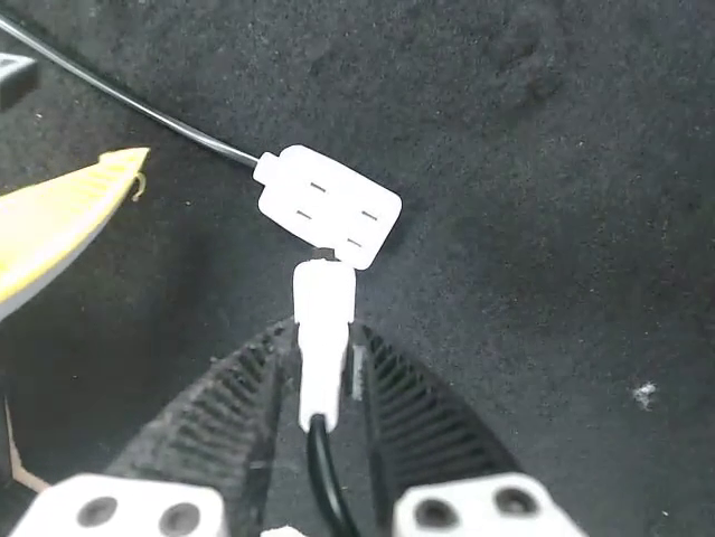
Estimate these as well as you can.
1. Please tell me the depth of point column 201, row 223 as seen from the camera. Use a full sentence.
The image puts point column 201, row 223 at a depth of 21 cm.
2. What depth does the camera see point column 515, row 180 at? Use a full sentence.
Point column 515, row 180 sits 20 cm from the camera.
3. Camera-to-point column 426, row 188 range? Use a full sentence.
Point column 426, row 188 sits 20 cm from the camera.
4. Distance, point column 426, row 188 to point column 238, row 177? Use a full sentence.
Taking depth into account, point column 426, row 188 and point column 238, row 177 are 8 cm apart.
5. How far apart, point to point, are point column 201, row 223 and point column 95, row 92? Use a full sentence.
The distance of point column 201, row 223 from point column 95, row 92 is about 6 cm.
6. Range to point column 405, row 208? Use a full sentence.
From the lens, point column 405, row 208 is about 21 cm away.
